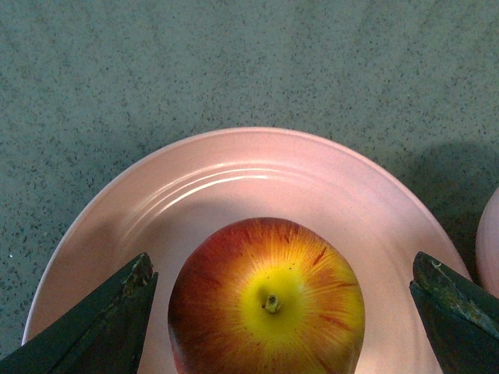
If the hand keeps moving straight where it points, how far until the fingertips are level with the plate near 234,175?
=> 8.4 centimeters
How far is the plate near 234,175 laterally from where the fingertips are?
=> Left 1.8 centimeters
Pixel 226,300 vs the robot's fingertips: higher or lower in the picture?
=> Lower
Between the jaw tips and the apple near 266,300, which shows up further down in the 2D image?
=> The apple near 266,300
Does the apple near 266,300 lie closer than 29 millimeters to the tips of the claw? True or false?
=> True
